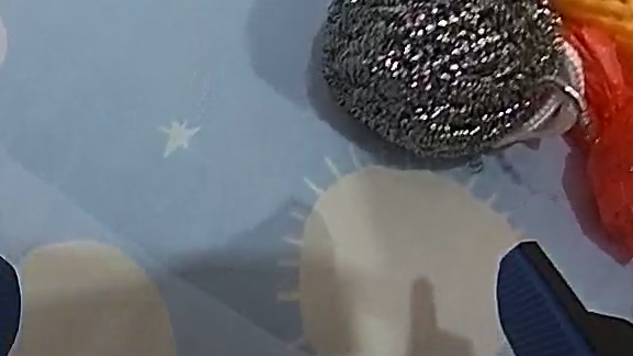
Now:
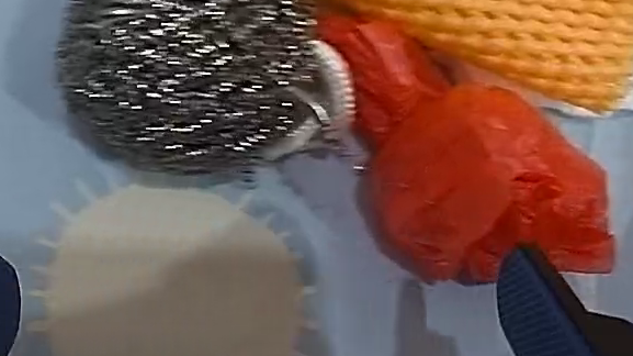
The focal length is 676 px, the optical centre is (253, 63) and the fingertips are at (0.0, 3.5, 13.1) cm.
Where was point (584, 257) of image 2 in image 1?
out of view
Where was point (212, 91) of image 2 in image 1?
[489, 77]
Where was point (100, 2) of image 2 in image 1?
out of view
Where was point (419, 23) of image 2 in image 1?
[626, 31]
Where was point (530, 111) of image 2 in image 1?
out of view
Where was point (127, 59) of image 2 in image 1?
[424, 43]
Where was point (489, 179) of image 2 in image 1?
out of view
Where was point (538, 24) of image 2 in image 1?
out of view
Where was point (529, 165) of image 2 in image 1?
out of view
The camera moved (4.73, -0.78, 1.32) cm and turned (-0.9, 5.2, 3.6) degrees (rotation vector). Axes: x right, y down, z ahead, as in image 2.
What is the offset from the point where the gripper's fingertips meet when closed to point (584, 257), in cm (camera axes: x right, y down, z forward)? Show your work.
In image 1: out of view, so can't triangulate
Depth ~ 14.1 cm
Right of the camera ~ 7.8 cm
Down from the camera ~ 4.6 cm
Offset = (right, down, depth) - fingertips = (7.8, 4.6, 14.1) - (0.0, 3.5, 13.1) = (7.8, 1.1, 1.0) cm
If I closed now, would that point be between the fingertips? no
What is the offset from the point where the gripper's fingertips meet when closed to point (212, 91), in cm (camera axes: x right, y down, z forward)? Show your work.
In image 1: (489, 77)
Lens distortion: small
Without the rotation = (489, 77) rotated by (0.9, -5.2, -3.6) degrees = (422, 54)
Shift in x = 422 - 212 = 210 px
Pixels from centre = 422 - 253 = 169 px
Depth = (focal length * move right - pixels from centre * move ahead) / shift = (676 * 4.73 - 169 * 1.32) / 210 = (3197.48 - 223.08) / 210 = 2974.4 / 210 = 14.2 cm
Right of the camera = (x - centre x) * depth / focal length = (212 - 253) * 14.2 / 676 = -0.9 cm
Down from the camera = (y - centre y) * depth / focal length = (91 - 63) * 14.2 / 676 = 0.6 cm
Offset = (right, down, depth) - fingertips = (-0.9, 0.6, 14.2) - (0.0, 3.5, 13.1) = (-0.9, -2.9, 1.1) cm
If I closed now, would that point be between the fingertips? no
